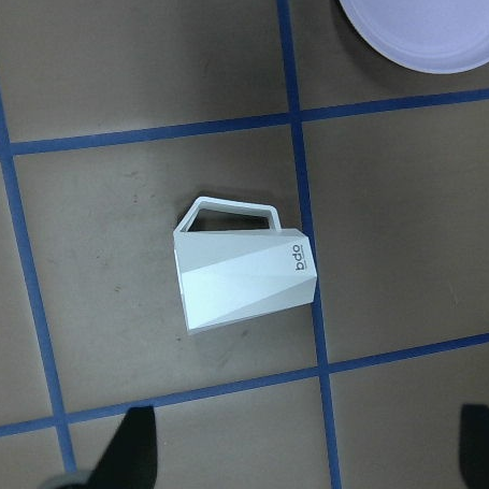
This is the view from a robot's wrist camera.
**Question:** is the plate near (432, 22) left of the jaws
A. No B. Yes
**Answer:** A. No

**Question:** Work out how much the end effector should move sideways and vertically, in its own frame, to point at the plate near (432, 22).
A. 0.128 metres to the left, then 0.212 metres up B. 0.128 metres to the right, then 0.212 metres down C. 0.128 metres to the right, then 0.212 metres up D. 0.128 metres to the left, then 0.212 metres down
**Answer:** C. 0.128 metres to the right, then 0.212 metres up

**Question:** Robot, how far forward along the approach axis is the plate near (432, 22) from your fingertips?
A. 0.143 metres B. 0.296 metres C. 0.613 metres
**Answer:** B. 0.296 metres

